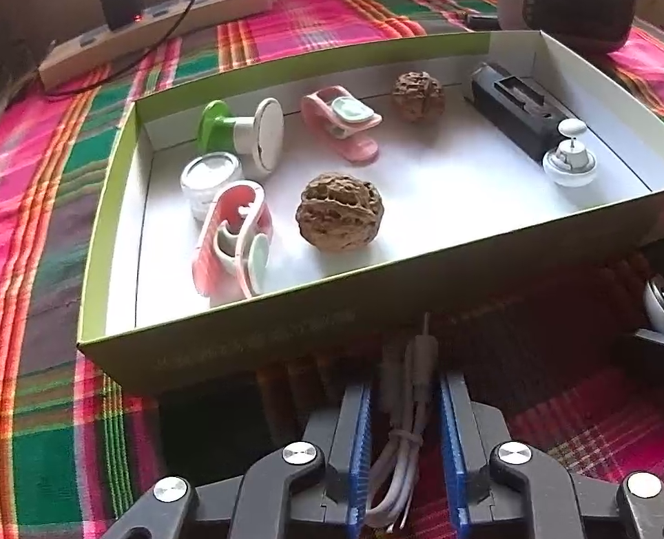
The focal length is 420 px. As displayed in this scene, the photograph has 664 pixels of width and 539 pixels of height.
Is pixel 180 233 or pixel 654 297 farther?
pixel 180 233

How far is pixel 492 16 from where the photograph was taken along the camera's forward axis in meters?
0.293

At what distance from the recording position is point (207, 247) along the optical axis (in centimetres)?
14.7

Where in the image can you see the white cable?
(400,443)

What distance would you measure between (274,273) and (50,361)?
0.105 m

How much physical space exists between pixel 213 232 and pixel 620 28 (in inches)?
12.74

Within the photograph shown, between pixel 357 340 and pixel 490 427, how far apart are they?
0.058 m

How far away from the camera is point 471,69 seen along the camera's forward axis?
0.221 metres

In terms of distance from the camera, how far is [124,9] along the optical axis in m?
0.334

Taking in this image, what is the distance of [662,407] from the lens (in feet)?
0.344

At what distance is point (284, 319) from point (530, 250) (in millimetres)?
76

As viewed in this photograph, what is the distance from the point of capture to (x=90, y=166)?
0.225 m

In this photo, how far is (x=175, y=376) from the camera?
12.6 cm

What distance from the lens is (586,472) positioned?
0.099 m

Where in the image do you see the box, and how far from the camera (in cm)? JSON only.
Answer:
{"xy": [266, 340], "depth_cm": 12.1}

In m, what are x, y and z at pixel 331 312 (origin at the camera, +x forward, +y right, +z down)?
(0.117, 0.000, 0.012)

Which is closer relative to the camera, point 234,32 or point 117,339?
point 117,339

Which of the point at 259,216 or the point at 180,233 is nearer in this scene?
the point at 259,216

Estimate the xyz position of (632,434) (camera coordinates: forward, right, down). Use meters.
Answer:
(0.102, 0.093, 0.054)
